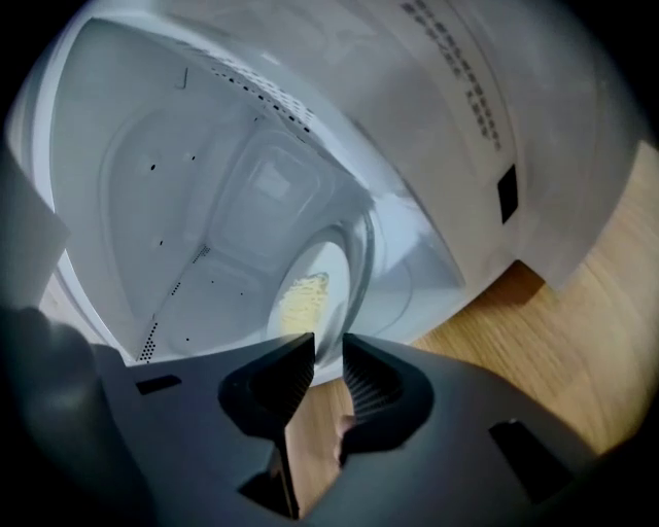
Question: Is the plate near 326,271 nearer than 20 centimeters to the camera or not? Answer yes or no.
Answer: yes

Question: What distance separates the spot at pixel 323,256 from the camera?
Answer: 16.7 centimeters from the camera.

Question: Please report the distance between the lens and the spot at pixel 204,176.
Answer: Maybe 17.8 centimeters.

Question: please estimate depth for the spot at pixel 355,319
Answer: The depth is 12.3 centimeters.

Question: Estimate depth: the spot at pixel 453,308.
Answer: About 8.8 centimeters.

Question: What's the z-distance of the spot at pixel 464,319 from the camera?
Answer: I'd estimate 9.4 centimeters.

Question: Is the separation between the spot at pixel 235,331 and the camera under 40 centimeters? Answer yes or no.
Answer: yes

